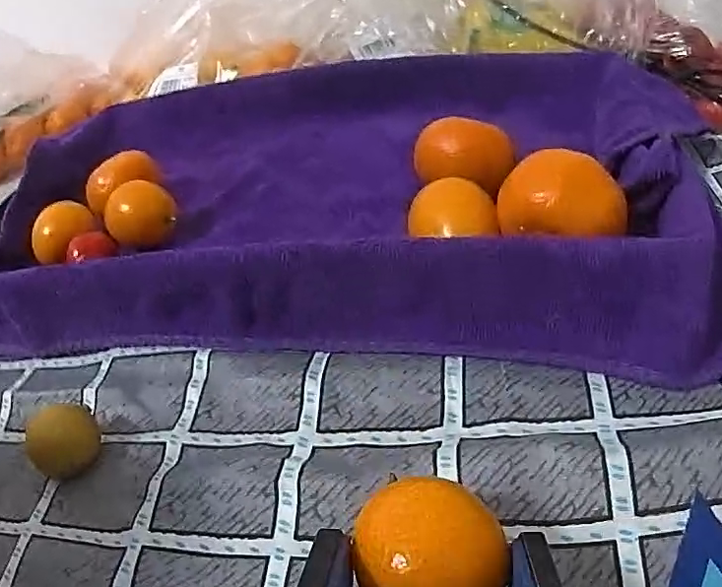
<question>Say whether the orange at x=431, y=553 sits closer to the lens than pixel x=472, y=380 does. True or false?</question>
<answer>True.</answer>
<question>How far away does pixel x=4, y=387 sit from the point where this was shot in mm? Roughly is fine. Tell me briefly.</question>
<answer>Depth: 216 mm.</answer>
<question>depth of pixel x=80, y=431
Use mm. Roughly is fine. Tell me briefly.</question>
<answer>Around 172 mm.</answer>
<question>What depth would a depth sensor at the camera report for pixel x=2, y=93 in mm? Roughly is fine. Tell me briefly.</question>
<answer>Depth: 392 mm.</answer>
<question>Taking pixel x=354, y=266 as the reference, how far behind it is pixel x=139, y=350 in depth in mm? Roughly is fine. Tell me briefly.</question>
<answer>About 34 mm.</answer>
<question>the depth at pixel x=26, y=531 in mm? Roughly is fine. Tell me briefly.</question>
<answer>Approximately 158 mm.</answer>
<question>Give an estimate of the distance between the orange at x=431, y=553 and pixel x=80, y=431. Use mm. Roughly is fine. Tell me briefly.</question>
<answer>About 124 mm apart.</answer>
